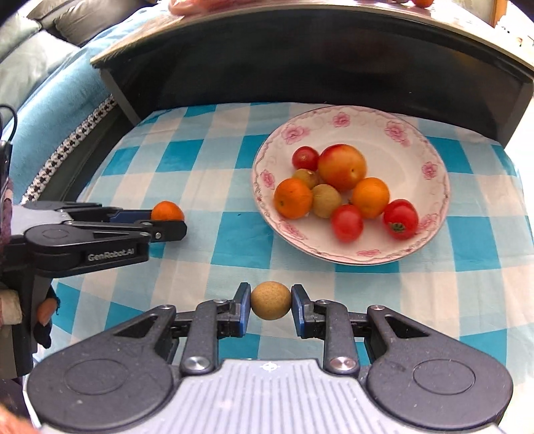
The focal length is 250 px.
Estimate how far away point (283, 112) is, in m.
0.299
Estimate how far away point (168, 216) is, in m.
0.208
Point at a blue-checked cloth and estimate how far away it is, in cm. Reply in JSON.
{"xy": [214, 267], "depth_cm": 22.2}
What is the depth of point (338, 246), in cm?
19.2
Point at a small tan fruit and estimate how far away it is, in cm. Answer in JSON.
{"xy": [270, 300], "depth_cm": 12.3}
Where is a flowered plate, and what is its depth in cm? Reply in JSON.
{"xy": [409, 153], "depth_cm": 21.7}
